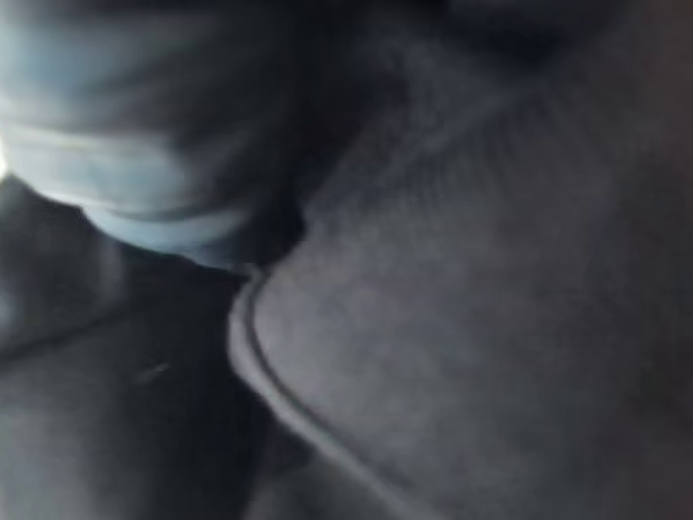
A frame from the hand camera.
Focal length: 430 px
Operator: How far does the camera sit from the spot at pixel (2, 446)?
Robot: Estimated at 10.2 cm.
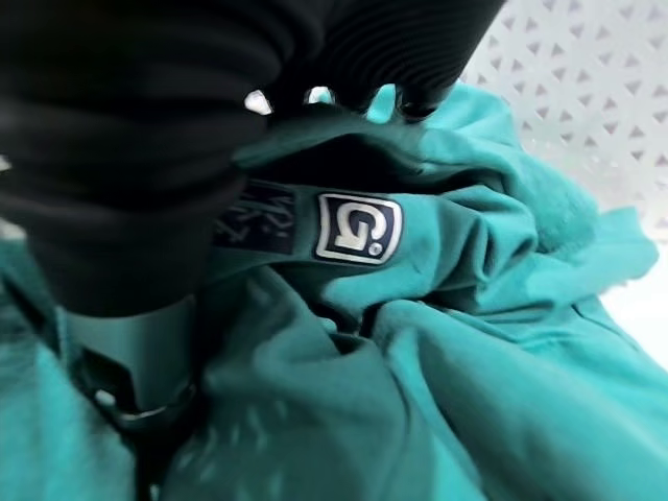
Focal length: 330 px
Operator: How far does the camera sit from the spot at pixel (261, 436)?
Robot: Estimated at 6.9 cm.
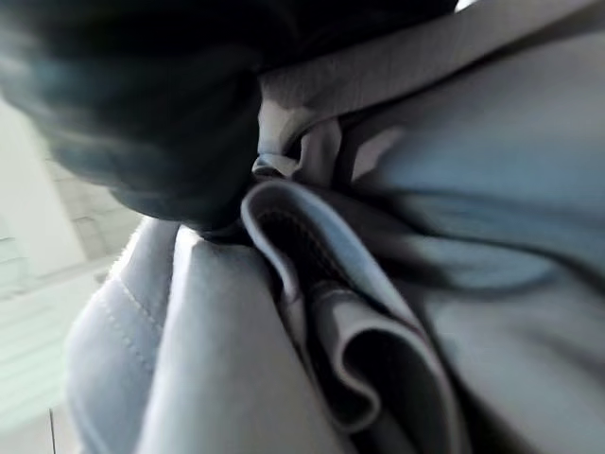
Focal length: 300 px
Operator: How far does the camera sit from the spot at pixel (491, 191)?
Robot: Estimated at 7.6 cm.
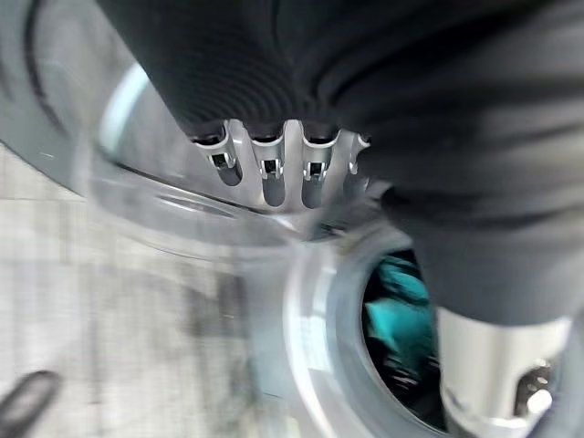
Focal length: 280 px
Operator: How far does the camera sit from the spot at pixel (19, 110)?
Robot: Estimated at 20.7 cm.
